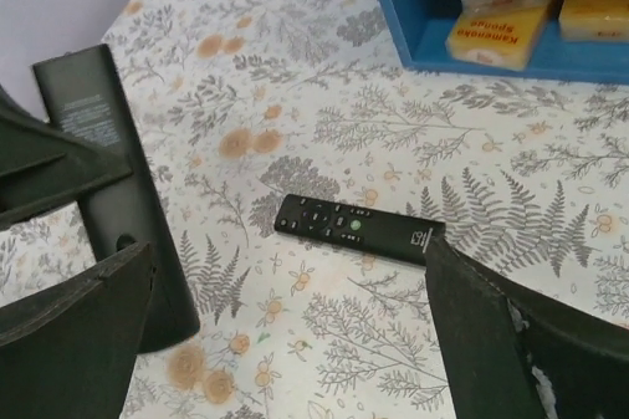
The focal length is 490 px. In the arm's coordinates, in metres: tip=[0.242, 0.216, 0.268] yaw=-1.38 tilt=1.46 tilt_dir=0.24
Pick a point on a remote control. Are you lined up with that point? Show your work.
Remote control: pixel (397, 236)
Going straight down, the gripper lands at: (442, 397)
Gap right in the picture ≈ -0.013 m
Gap up in the picture ≈ 0.121 m
Picture right, in the arm's axes = (cos(yaw), sin(yaw)) = (cos(-1.38), sin(-1.38)) = (0.190, -0.982)
Picture up, in the arm's axes = (-sin(yaw), cos(yaw)) = (0.982, 0.190)
Move = gap right · picture right + gap up · picture up = -0.013 · (0.190, -0.982) + 0.121 · (0.982, 0.190) = (0.116, 0.036) m
Target = tip + move = (0.242, 0.216) + (0.116, 0.036) = (0.358, 0.252) m
Distance to move = √(0.116² + 0.036²) = 0.121 m
Lined up (within 0.02 m)? 0.121 ≥ 0.02, so no
